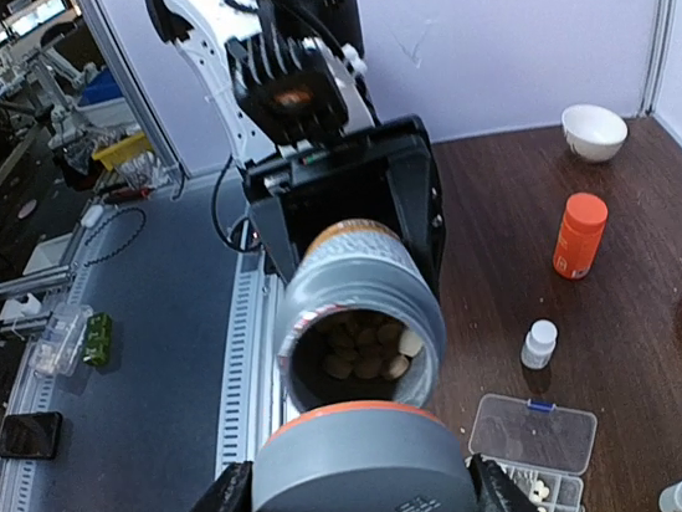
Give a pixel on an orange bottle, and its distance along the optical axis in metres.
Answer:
(579, 234), 0.434 metres

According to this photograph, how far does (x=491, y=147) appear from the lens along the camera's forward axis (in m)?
0.697

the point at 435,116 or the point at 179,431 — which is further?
the point at 435,116

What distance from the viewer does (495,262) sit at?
0.541m

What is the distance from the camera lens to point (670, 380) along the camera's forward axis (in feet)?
1.220

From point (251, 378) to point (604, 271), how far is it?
19.11 inches

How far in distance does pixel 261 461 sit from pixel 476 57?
2.498ft

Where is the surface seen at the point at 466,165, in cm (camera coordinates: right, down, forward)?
(21.0, -15.2, 67.8)

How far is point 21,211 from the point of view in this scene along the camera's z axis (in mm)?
2621

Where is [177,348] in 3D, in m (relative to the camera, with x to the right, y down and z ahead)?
(-0.235, 0.131, 0.563)

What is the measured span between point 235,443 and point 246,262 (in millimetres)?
279

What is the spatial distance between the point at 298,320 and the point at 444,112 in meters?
0.747

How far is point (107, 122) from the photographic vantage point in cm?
88.7

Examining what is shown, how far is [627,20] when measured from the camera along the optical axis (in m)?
0.590

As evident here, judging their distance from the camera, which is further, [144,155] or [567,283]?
[144,155]

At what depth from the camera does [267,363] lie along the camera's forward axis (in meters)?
0.517

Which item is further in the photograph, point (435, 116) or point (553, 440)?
point (435, 116)

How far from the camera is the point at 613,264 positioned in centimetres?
49.2
